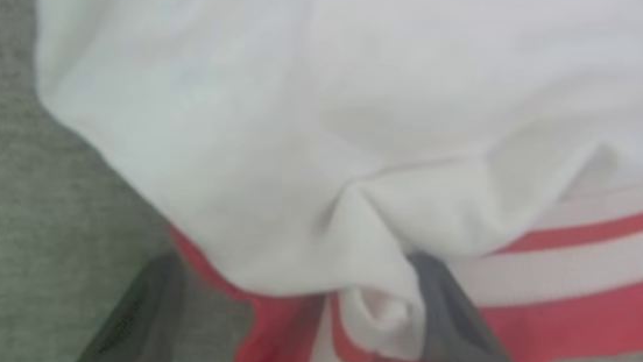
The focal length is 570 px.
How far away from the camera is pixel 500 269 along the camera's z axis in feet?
0.368

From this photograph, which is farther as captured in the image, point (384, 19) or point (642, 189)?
point (642, 189)

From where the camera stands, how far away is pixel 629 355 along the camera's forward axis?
13.5cm

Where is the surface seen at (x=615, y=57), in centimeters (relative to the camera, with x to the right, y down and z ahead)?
(5.6, -2.4, 11.1)

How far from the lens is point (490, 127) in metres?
0.106

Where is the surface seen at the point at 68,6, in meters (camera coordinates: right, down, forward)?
(-0.037, -0.026, 0.085)

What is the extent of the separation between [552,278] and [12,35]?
10.6cm

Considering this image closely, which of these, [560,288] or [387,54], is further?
[560,288]

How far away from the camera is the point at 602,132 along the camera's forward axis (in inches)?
4.38

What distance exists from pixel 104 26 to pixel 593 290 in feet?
0.350

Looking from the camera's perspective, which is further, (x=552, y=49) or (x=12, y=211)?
(x=552, y=49)

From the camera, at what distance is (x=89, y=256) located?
0.090m

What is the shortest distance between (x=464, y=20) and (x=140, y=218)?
0.064m

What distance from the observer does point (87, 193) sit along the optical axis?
89mm

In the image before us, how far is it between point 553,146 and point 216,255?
0.066 metres

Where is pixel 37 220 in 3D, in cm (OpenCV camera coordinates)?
(-4.4, 0.6, 8.6)

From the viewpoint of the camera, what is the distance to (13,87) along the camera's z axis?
0.275ft

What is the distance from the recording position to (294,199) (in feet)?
0.313

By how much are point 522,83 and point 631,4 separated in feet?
0.094

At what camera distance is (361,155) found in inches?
3.90

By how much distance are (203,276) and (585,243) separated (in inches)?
3.03
